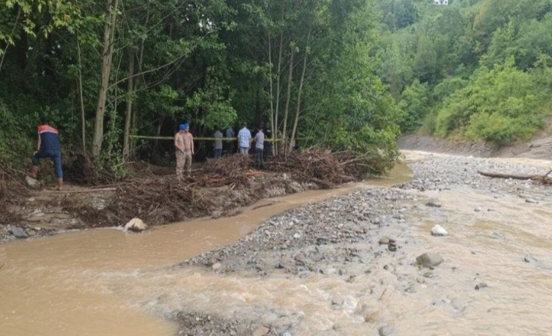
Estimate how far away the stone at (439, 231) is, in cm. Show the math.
Endpoints: (430, 231), (447, 231)
Real size ≈ 36.4 cm
Size in the image = 447 − 430 = 17 px
Focal length ≈ 390 px
Distance from the camera = focal length × real size / size in the image = 390 × 36.4 / 17 = 835.1 cm
